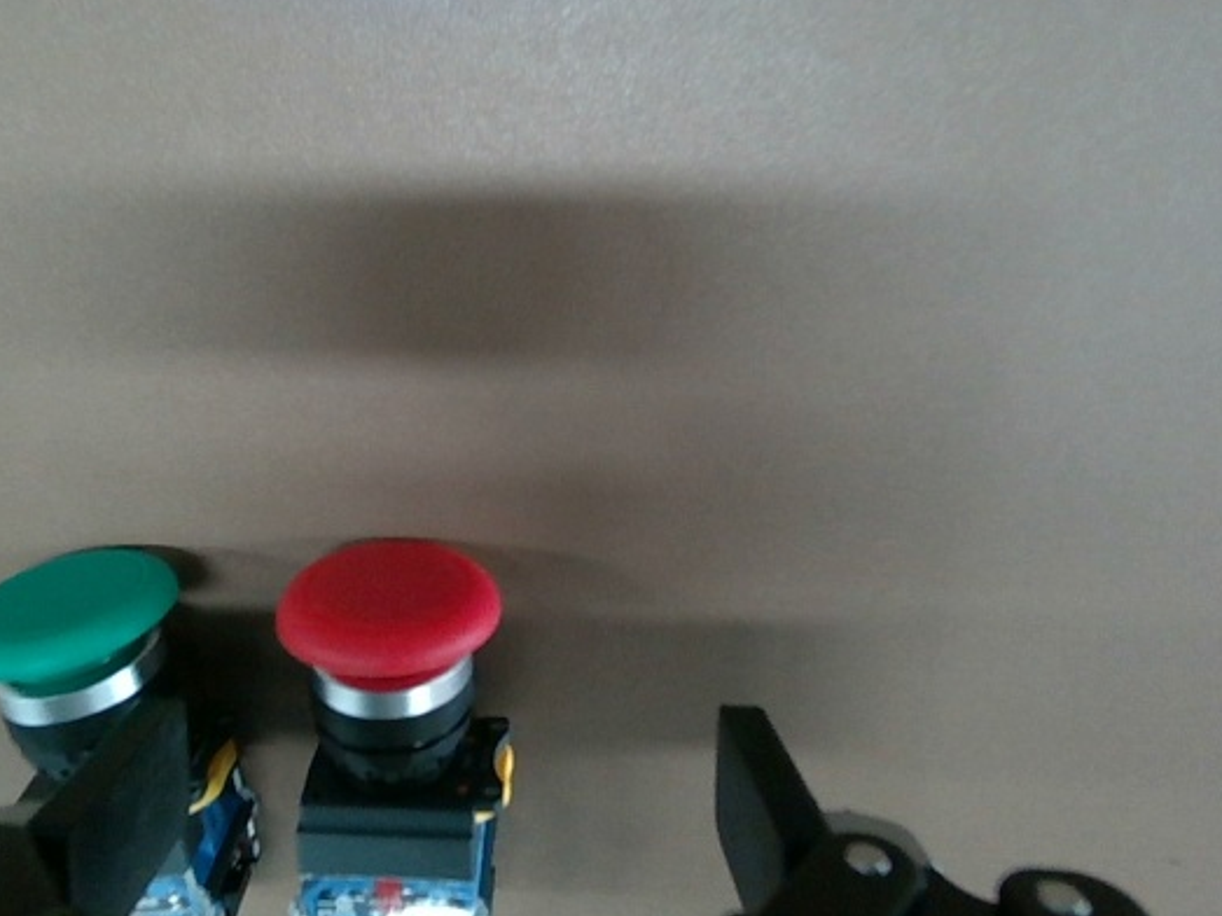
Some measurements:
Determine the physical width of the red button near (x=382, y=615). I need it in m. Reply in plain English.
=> To fit around the red button near (x=382, y=615), the fingers should spread 0.038 meters.
